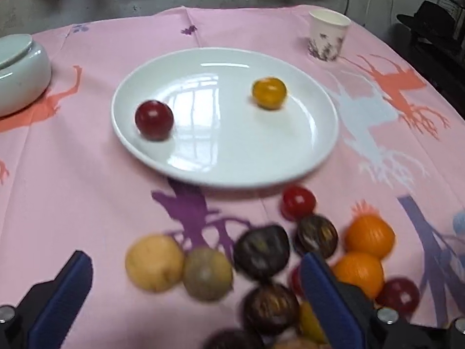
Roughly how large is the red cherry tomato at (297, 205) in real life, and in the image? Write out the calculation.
True span ≈ 3.0 cm
Endpoints: (295, 221), (301, 186)
Span in pixels = sqrt((301 - 295)^2 + (221 - 186)^2) = 36 px
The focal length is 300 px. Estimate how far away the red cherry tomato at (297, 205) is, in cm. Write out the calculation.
Depth = focal length * true span / span in pixels = 300 * 3.0 / 36 = 25.0 cm
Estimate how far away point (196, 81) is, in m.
0.39
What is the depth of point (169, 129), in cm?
30.8
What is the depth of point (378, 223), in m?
0.21
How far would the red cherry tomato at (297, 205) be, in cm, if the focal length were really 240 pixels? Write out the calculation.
Depth = focal length * true span / span in pixels = 240 * 3.0 / 36 = 20.0 cm
